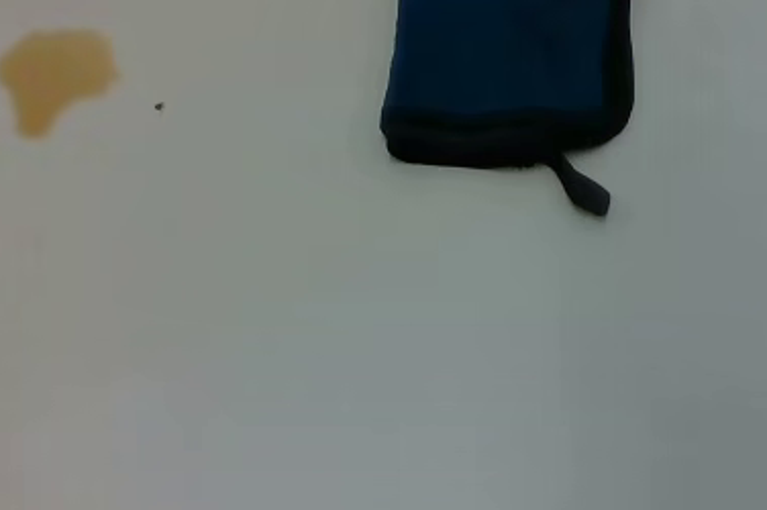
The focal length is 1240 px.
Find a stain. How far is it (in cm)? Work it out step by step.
Position in the image: (52, 80)
Edges: (11, 102), (105, 34)
Size in pixels = sqrt((105 - 11)^2 + (102 - 34)^2) = 116 px
Actual size: about 5.4 cm
Depth = focal length * actual size / size in pixels = 1240 * 5.4 / 116 = 57.7 cm
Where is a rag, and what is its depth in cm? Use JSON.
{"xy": [504, 80], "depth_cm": 55.9}
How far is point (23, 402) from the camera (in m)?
0.503
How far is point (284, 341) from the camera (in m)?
0.514
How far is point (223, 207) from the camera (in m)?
0.547
